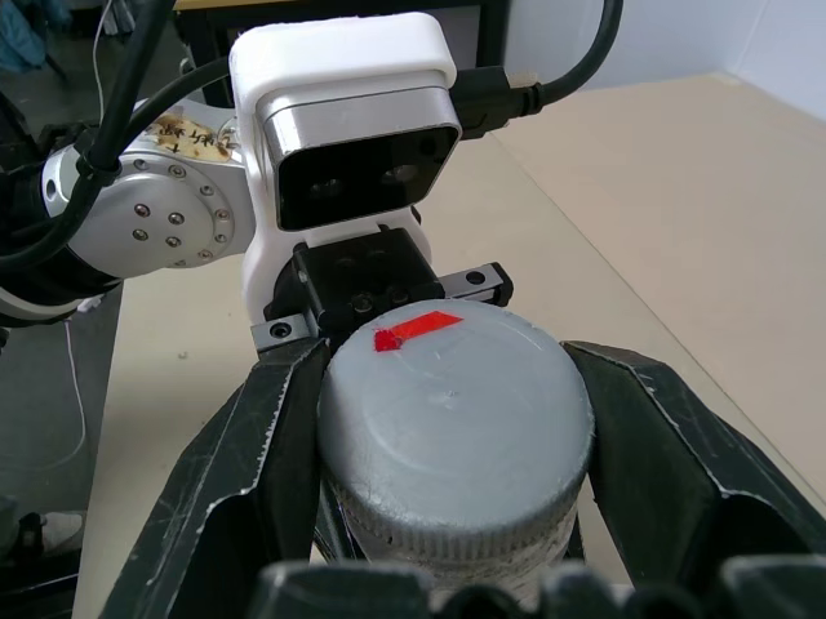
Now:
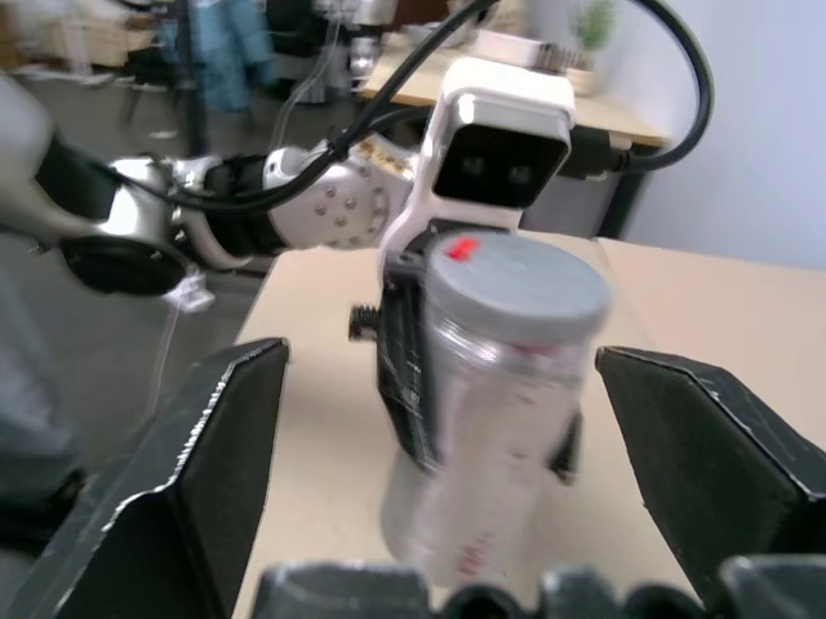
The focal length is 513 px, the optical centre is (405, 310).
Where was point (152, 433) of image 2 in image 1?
on the gripper
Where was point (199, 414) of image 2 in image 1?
on the gripper
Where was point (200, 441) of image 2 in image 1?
on the gripper
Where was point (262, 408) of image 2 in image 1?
on the gripper
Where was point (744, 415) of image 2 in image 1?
on the gripper
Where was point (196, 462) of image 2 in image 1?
on the gripper
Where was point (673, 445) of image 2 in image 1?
on the gripper
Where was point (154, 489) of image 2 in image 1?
on the gripper
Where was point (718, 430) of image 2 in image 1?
on the gripper
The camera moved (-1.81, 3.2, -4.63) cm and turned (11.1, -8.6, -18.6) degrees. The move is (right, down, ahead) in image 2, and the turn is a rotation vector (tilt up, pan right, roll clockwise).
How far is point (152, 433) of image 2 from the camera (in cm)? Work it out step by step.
In image 1: it moves with the camera, so can't triangulate
Depth by eye: about 6.3 cm
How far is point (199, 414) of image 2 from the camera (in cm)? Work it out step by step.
In image 1: it moves with the camera, so can't triangulate
Depth by eye: about 6.6 cm
